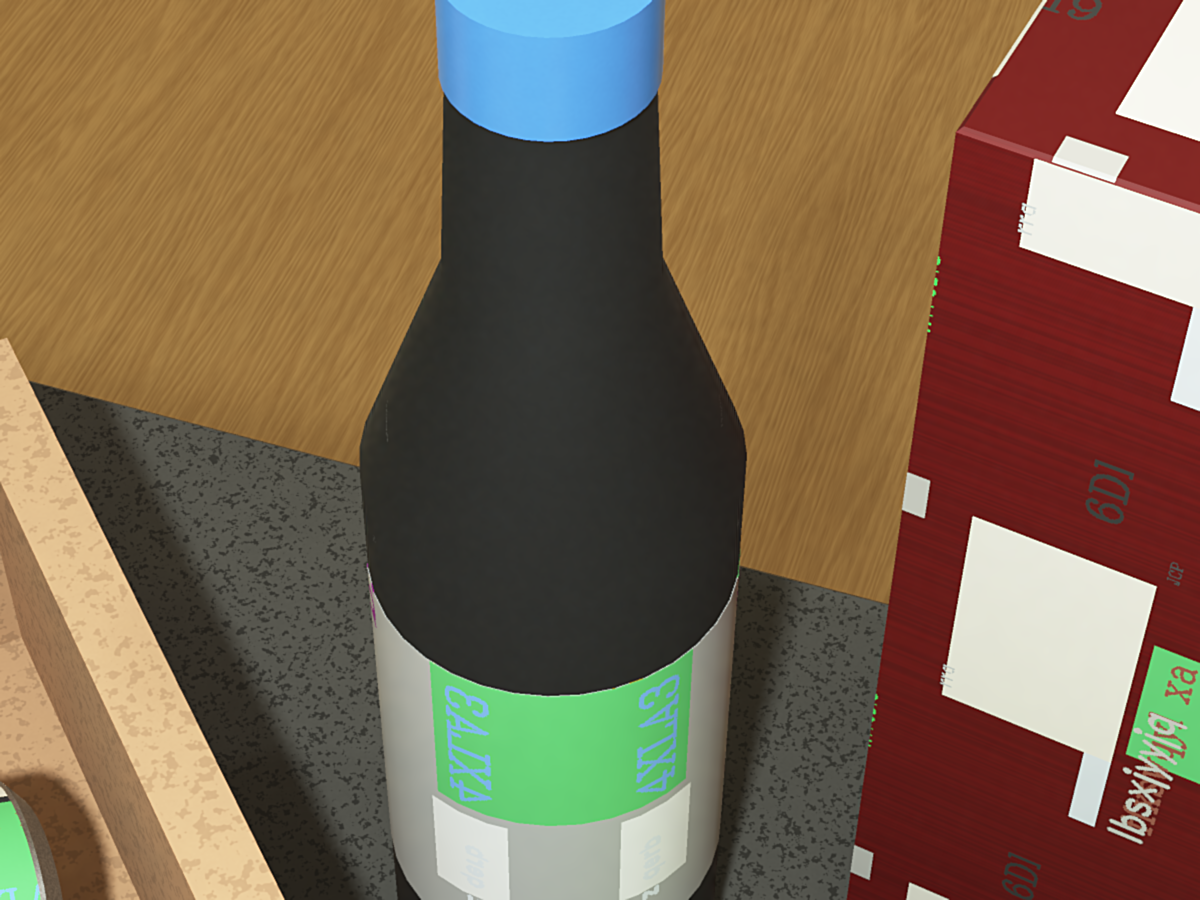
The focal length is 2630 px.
In this photo, of the bottle @ (553, 489) and the surface at (601, 842), the more distant one is the surface at (601, 842).
The z-distance from the camera to the surface at (635, 521) is 384 mm.
Measured from the camera, the surface at (315, 39) is 2156 mm away.
The distance from the camera to the surface at (711, 445) is 391 mm.
The surface at (861, 486) is farther from the camera than the surface at (1017, 162) by 1465 mm.
Measured from the camera, the surface at (1101, 599) is 419 mm away.
